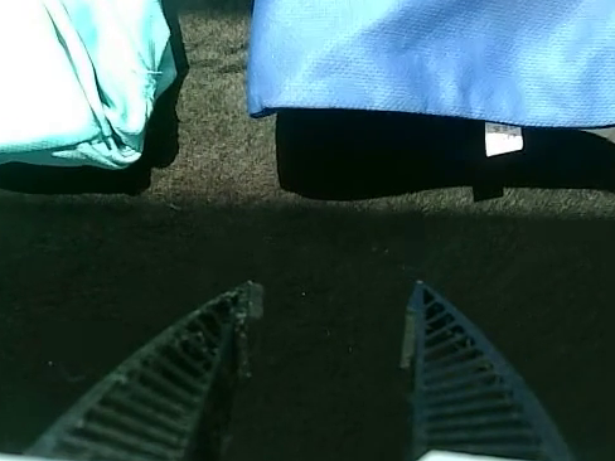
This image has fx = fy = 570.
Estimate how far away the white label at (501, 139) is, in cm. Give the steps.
Actual size: about 1.5 cm
Opposite edges: (484, 139), (523, 139)
Apparent size = 523 - 484 = 39 px
Distance = focal length * actual size / apparent size = 570 * 1.5 / 39 = 21.9 cm
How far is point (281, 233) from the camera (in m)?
0.25
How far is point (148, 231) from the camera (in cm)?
24.4
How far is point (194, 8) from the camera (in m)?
0.24
